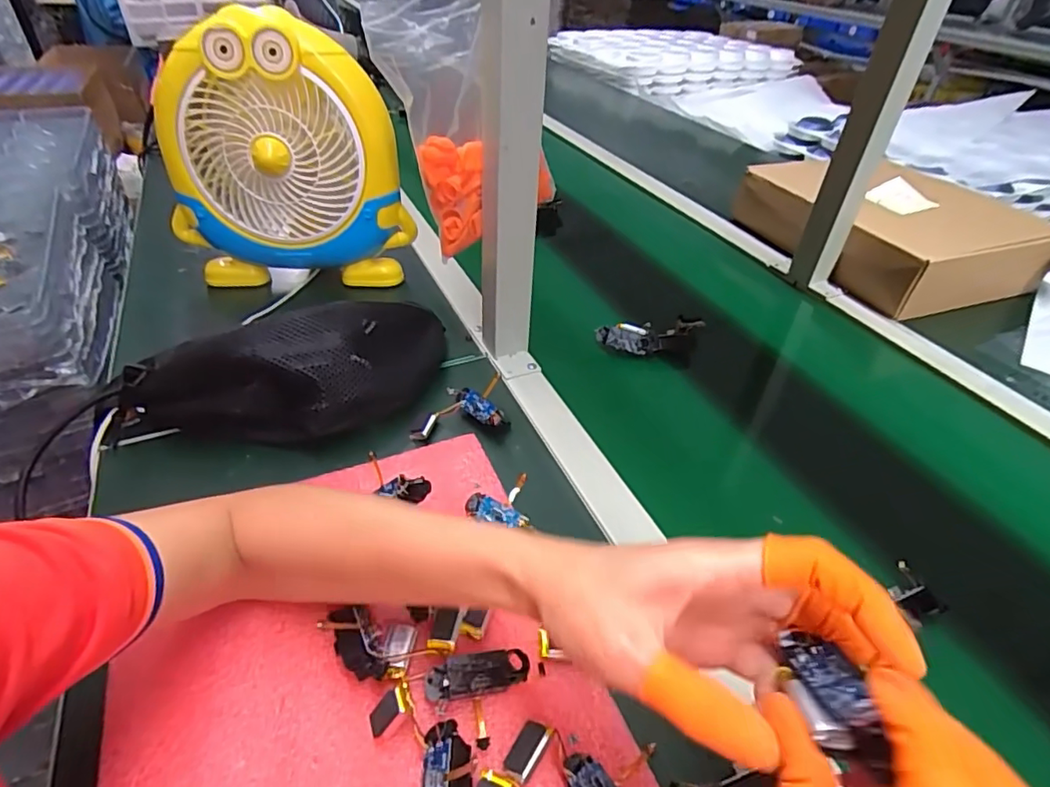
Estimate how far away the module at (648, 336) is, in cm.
60.9
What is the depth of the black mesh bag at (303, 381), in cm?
48.4
